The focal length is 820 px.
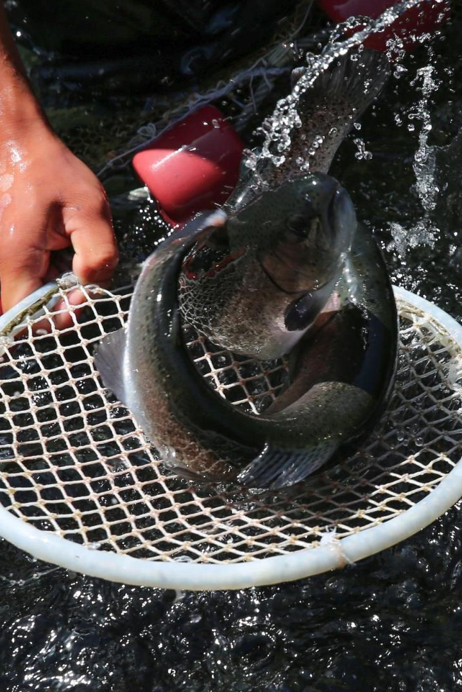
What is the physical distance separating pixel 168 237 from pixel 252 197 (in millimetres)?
571

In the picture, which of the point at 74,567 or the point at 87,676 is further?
the point at 87,676

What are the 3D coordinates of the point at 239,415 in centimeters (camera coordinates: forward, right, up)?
(197, 2, -17)

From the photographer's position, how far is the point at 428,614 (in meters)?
2.38

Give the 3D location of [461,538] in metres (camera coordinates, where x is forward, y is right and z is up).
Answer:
(2.53, 0.71, -0.59)

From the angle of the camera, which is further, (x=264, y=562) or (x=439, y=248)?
(x=439, y=248)

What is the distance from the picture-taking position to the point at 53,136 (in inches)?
115

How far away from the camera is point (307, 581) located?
2.49 meters

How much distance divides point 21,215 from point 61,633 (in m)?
1.29

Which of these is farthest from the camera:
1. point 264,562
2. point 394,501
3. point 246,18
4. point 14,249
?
point 246,18

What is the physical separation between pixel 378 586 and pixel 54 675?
0.95 metres

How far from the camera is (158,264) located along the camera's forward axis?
2.19 metres

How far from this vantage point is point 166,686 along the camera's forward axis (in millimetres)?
2269

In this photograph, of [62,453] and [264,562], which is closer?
[264,562]

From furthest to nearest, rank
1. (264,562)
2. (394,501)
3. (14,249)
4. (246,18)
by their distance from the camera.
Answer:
(246,18) > (14,249) > (394,501) > (264,562)

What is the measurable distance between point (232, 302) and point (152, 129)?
1.29 meters

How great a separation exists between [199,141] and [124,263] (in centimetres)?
58

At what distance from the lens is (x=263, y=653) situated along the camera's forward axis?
2325 millimetres

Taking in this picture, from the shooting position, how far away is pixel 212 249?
7.64ft

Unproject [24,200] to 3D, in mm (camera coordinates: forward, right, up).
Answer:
(2692, -677, 477)

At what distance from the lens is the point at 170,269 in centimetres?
214

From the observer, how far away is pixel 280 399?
233 centimetres

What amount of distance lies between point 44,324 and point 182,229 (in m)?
0.61
